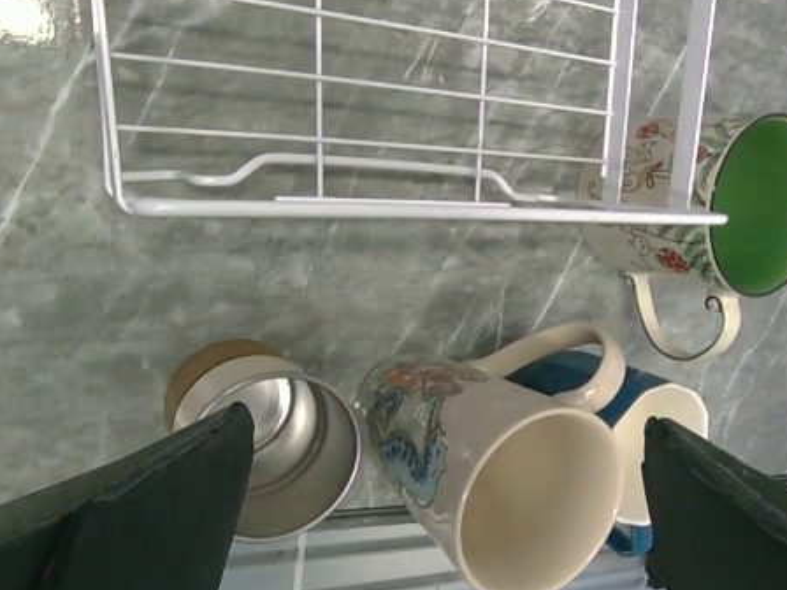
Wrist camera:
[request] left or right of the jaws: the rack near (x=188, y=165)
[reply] Left.
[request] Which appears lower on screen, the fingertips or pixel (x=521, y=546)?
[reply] Pixel (x=521, y=546).
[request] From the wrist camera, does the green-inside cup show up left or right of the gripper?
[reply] Right.
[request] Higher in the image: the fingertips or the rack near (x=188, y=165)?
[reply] The rack near (x=188, y=165).
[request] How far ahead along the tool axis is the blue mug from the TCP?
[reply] 129mm.
